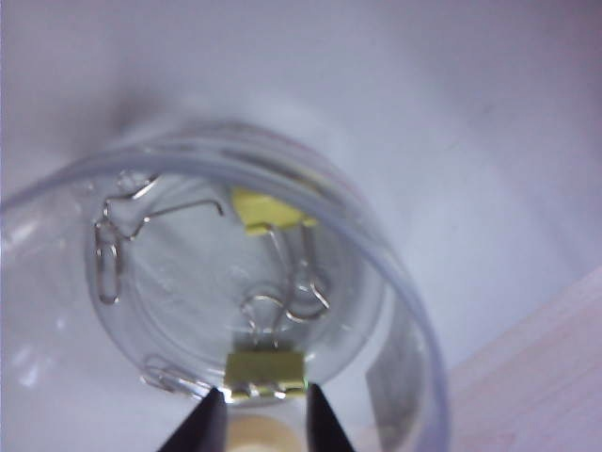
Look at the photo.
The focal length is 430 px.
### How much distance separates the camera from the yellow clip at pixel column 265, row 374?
14.1 cm.

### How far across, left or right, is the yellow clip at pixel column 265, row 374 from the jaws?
0.5 cm to the left.

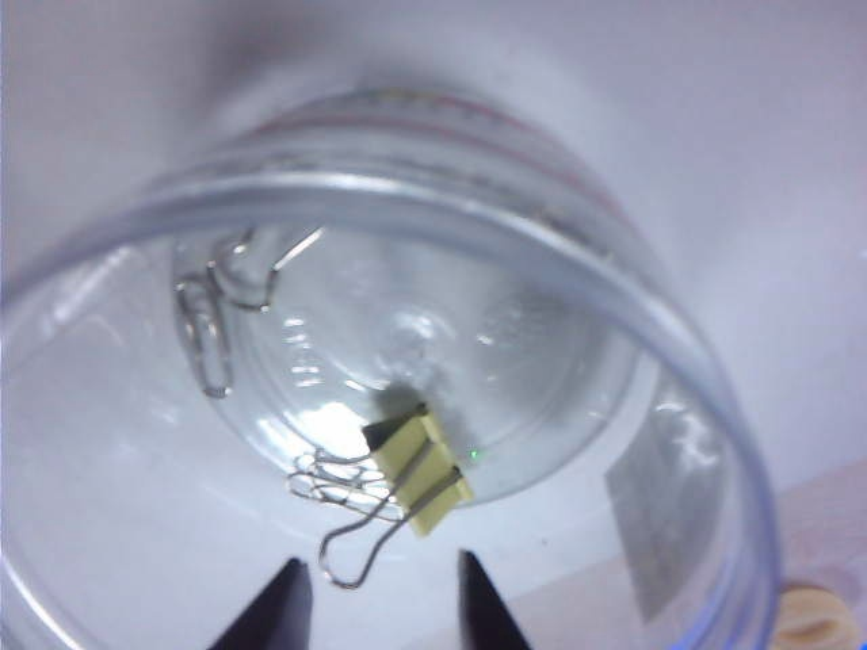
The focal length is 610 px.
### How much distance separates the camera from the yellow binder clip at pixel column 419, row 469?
13.9 cm.

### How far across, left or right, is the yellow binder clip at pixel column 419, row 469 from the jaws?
0.3 cm to the right.

